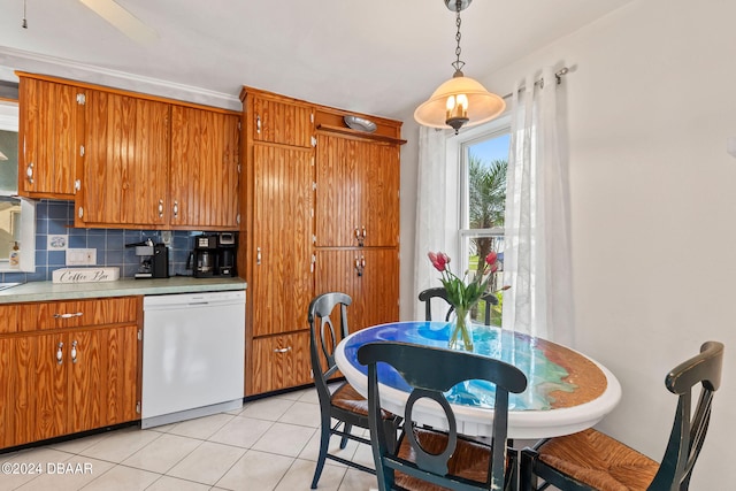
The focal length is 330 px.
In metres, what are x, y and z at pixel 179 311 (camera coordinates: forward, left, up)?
(2.38, 1.34, -0.47)

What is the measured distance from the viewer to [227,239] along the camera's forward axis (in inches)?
111

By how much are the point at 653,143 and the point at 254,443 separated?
9.23 ft

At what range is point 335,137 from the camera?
3051 millimetres

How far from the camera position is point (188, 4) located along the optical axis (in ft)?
5.65

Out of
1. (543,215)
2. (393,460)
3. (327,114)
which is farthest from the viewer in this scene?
(327,114)

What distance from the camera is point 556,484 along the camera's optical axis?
1214mm

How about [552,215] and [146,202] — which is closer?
[552,215]

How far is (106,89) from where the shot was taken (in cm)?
243

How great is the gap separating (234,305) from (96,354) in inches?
34.4

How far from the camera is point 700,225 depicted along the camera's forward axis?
1441 mm

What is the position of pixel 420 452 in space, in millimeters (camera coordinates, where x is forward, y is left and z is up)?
(1098, -172, -681)

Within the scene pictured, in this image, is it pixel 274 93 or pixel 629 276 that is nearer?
pixel 629 276

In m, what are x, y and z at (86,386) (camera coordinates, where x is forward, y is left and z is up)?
(2.14, 1.81, -0.91)

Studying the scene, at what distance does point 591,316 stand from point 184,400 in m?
2.70

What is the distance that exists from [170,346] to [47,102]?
6.15 ft

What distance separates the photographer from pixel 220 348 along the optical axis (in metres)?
2.51

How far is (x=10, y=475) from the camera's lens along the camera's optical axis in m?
1.84

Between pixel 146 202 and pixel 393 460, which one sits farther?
pixel 146 202

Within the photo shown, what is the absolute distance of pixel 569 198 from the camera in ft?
6.41

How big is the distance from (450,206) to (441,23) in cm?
144

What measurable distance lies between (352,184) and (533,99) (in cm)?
162

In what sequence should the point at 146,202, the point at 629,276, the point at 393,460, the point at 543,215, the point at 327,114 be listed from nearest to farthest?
the point at 393,460 < the point at 629,276 < the point at 543,215 < the point at 146,202 < the point at 327,114
